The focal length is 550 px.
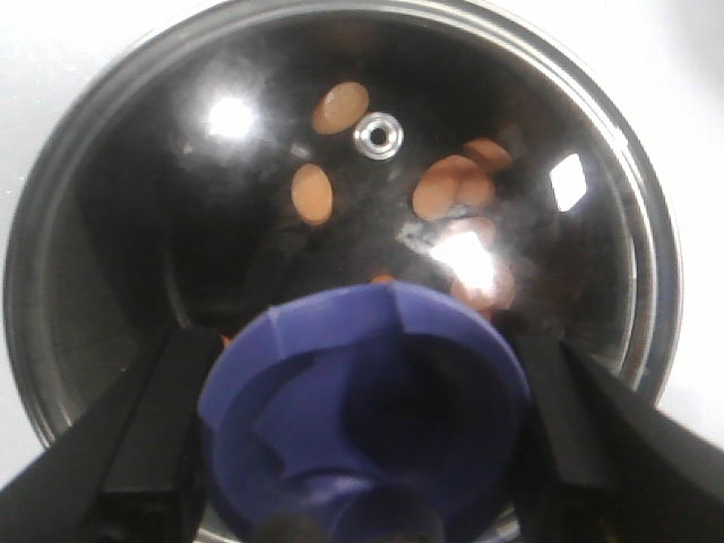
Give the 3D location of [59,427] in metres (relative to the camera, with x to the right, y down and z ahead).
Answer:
(-0.082, 0.049, 0.151)

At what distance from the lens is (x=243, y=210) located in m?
0.240

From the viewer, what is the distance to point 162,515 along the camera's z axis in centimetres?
7.4

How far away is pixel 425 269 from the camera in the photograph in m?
0.247

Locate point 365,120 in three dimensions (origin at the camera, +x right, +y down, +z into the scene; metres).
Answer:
(0.001, -0.053, 0.234)

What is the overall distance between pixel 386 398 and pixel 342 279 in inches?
6.21

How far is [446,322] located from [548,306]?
15.0cm

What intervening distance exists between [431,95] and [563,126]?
0.064 metres

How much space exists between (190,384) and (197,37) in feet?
0.314

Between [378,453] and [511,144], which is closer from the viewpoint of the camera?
[378,453]

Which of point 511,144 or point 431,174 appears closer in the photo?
point 511,144

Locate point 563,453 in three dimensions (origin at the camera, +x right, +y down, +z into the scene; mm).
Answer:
(29, 30, 81)

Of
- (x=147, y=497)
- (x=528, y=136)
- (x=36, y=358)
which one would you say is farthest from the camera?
(x=528, y=136)

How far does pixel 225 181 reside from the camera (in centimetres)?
23.0

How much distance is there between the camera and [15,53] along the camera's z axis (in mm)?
236

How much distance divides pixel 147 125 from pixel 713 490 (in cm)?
15.7

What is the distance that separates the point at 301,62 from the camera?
0.179m

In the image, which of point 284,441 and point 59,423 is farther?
point 59,423

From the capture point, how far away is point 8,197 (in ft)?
0.807

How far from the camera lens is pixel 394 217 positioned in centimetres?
24.4

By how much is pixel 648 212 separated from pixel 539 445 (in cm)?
9.5

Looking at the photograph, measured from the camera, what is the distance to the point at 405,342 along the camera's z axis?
0.086 m

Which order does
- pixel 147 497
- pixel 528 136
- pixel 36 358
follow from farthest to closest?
1. pixel 528 136
2. pixel 36 358
3. pixel 147 497
